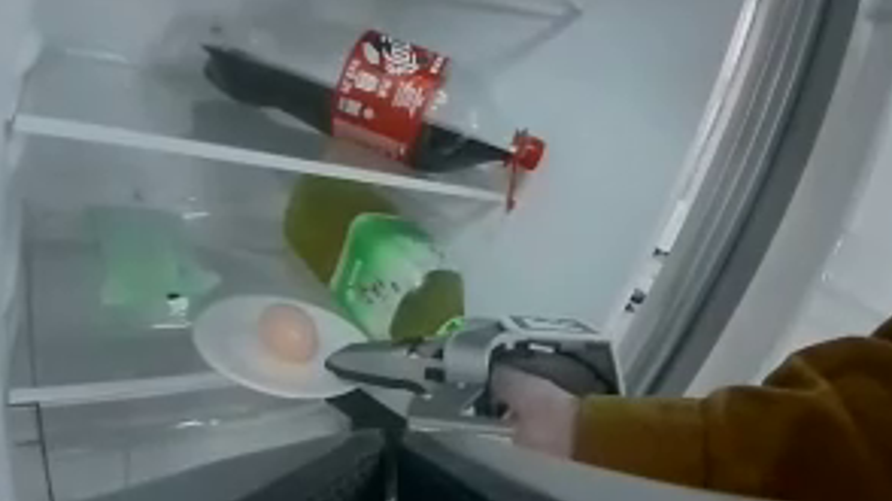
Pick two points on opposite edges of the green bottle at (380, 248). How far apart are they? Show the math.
Physical size ≈ 10.6 cm
Opposite edges: (335, 294), (408, 221)
Size in pixels = √((408 − 335)² + (294 − 221)²) = 103 px
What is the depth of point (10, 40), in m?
0.160
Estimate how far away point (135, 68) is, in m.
0.435
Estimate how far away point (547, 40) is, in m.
0.430
